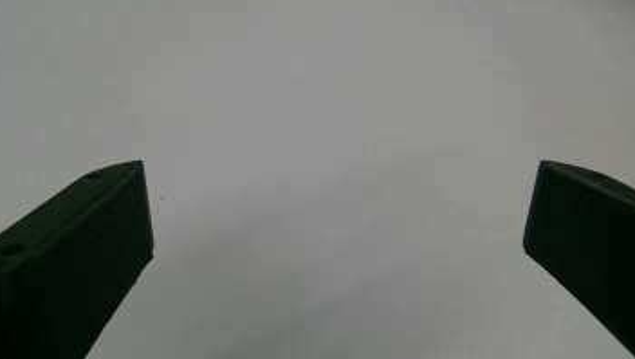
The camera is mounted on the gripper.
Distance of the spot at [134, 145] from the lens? About 20.4 cm.
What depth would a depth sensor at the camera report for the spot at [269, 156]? About 21.2 cm.
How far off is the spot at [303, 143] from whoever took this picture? About 22.0 cm.
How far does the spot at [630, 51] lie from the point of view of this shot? About 31.3 cm.
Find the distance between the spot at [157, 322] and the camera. About 16.1 cm.
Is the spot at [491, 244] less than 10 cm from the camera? No.
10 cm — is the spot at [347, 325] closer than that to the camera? No.
